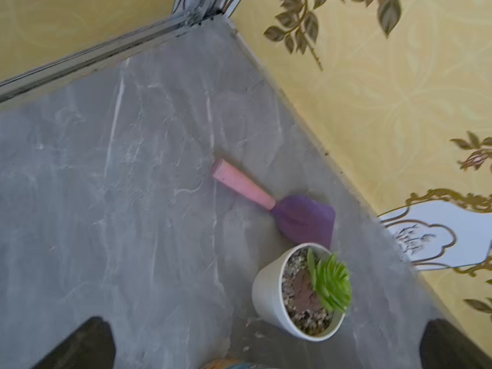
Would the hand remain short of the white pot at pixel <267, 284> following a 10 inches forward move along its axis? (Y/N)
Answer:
N.
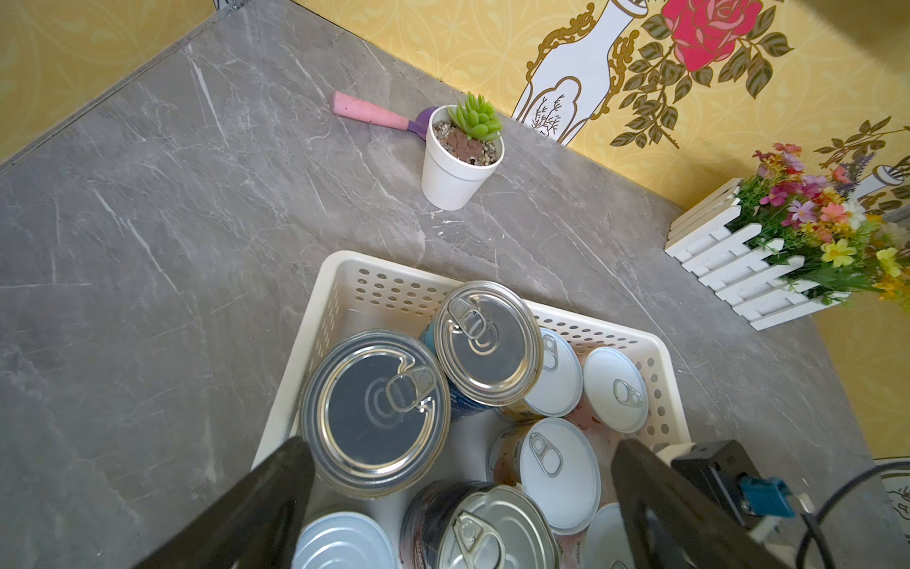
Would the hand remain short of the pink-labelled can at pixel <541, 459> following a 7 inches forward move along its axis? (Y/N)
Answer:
N.
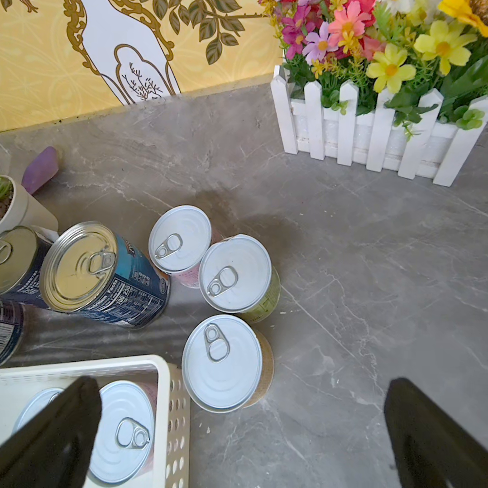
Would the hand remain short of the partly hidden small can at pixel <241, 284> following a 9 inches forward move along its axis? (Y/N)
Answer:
N.
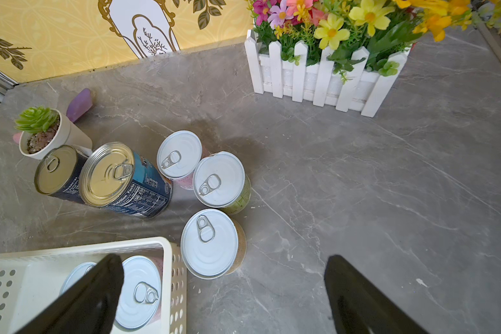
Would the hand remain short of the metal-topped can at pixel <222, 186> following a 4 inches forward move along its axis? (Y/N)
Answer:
Y.
